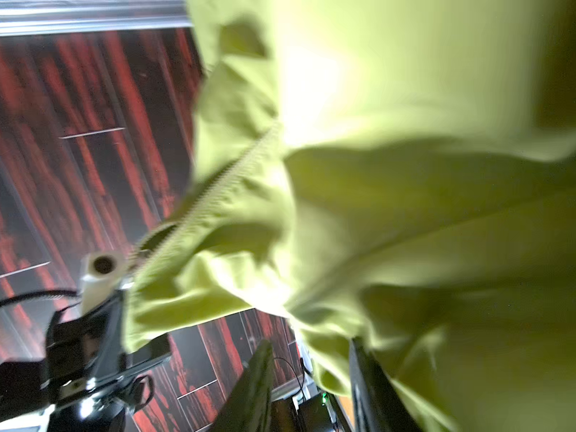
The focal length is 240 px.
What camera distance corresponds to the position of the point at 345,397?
0.200 feet

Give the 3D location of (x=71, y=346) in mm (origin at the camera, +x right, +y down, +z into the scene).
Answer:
(-205, 116, 249)

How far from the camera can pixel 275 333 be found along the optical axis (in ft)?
2.56

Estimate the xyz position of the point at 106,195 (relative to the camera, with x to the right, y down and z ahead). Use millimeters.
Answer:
(-407, -44, 580)

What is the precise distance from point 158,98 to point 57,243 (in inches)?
14.68

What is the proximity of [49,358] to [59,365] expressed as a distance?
0.01 meters

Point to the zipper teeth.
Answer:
[217, 187]

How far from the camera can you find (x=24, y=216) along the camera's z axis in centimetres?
54.9

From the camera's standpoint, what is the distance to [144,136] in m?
0.58

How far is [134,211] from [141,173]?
0.288 ft

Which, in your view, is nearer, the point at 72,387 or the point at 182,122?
the point at 72,387

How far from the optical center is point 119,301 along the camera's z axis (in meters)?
0.23

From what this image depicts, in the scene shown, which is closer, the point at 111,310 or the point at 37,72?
the point at 111,310

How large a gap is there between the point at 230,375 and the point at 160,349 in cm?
59.3

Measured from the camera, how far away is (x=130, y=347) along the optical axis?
0.775 feet

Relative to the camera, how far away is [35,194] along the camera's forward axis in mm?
546

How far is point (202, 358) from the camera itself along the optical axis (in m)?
0.73
